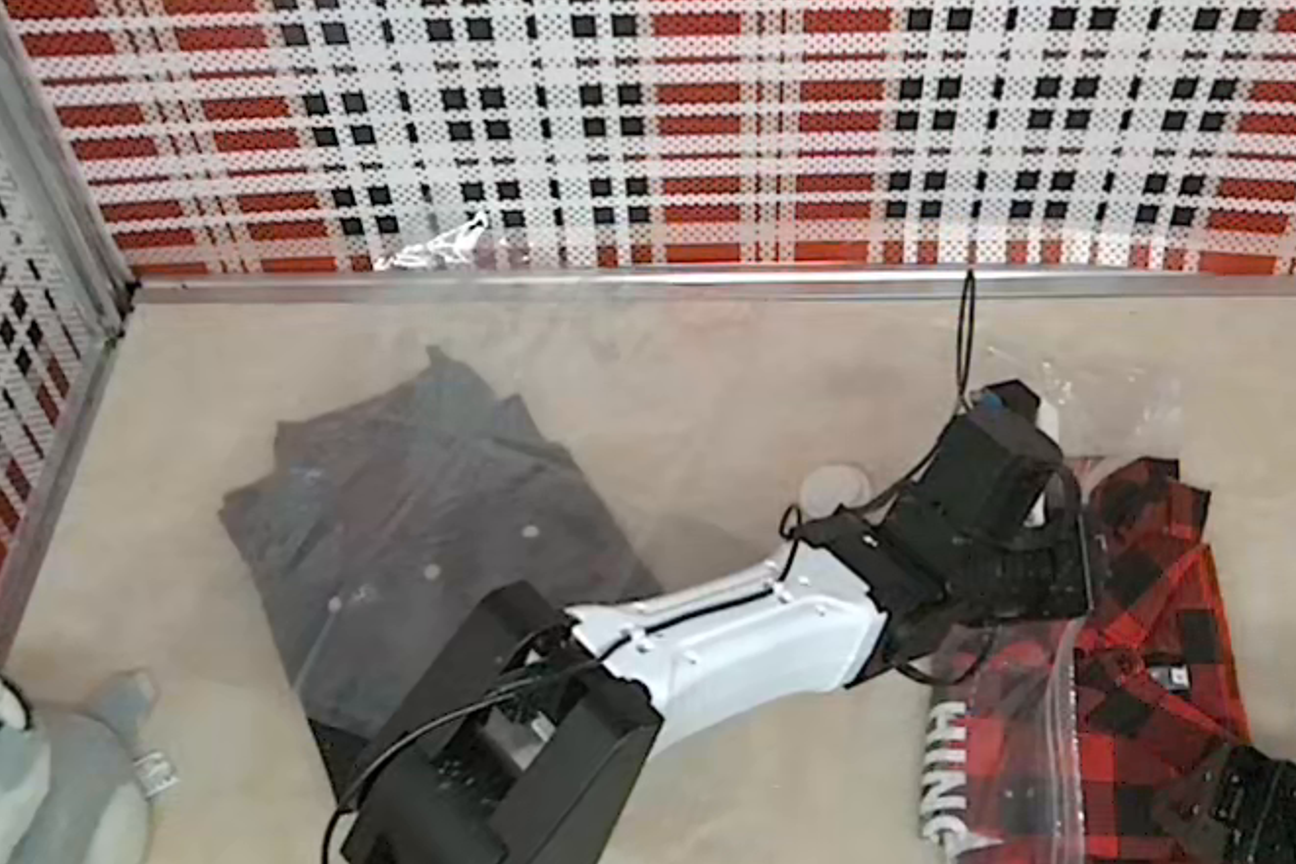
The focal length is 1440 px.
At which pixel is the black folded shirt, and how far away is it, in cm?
(381, 502), 102.1 cm
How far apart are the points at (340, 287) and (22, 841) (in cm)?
61.3
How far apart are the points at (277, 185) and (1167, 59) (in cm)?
73.9
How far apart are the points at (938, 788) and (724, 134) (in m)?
0.56
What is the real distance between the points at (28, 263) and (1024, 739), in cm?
86.5
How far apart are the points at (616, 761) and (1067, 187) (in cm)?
84.5
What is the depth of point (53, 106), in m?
1.13
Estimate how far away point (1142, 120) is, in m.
1.18
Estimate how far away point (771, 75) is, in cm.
114.1
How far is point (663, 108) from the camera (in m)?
1.17
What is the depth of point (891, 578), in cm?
74.9
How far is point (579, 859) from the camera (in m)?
0.57
